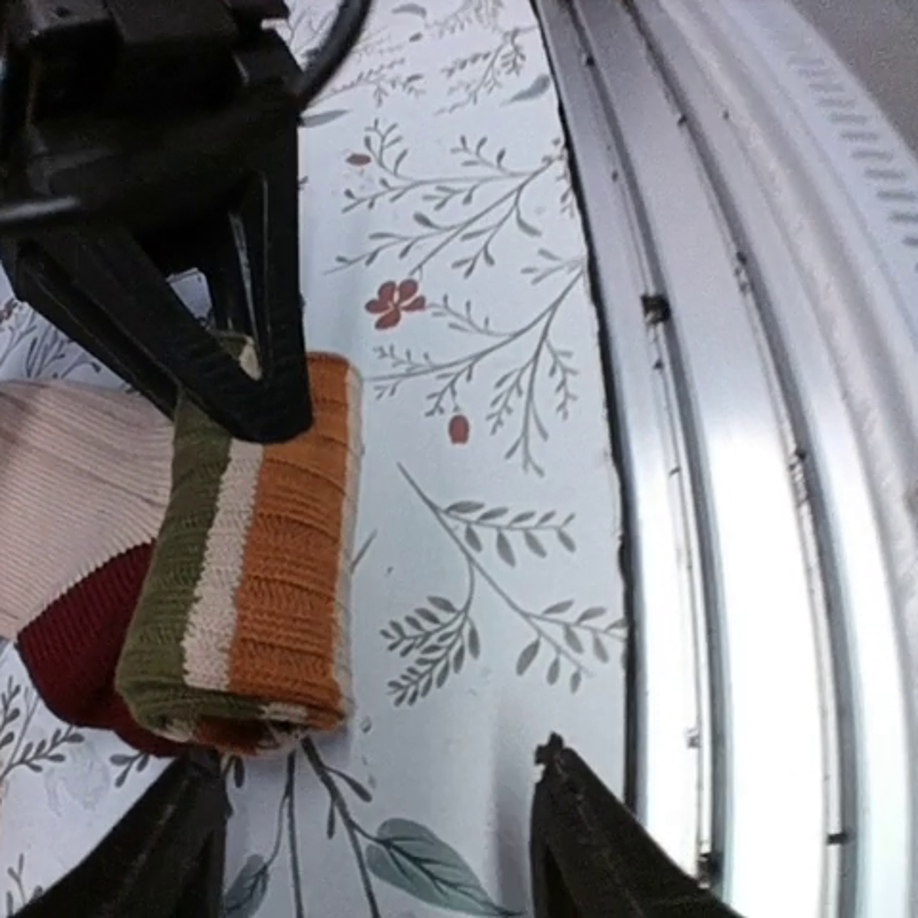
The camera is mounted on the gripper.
- Is the metal rail @ (725, 479) at a distance of less than 20 centimeters from the tips of the gripper fingers? Return a boolean.
- true
